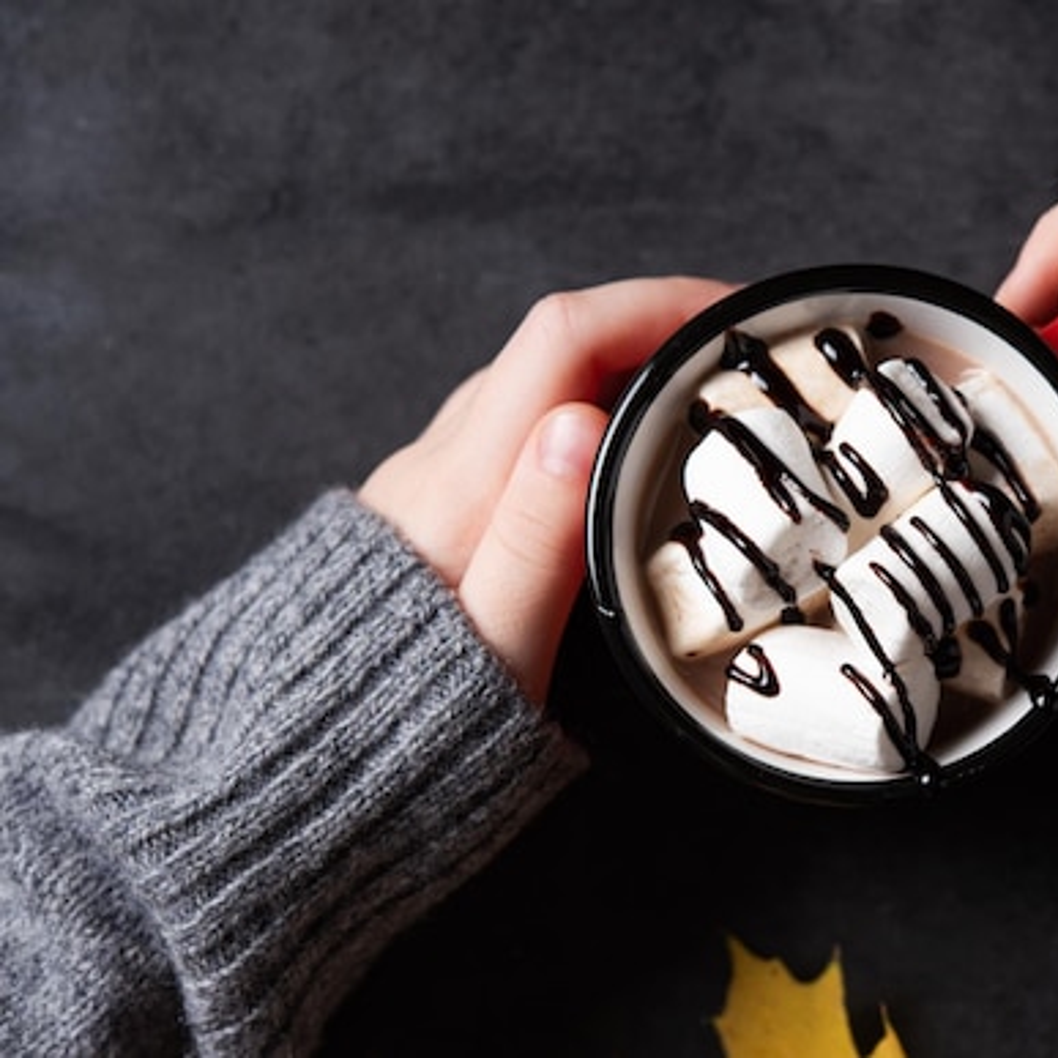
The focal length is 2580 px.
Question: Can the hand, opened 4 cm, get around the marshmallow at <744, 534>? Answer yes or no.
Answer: yes

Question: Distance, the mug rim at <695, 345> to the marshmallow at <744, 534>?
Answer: Approximately 3.1 cm.

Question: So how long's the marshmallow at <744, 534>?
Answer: close to 3.9 cm

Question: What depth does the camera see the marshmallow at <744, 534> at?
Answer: Looks like 39.0 cm.

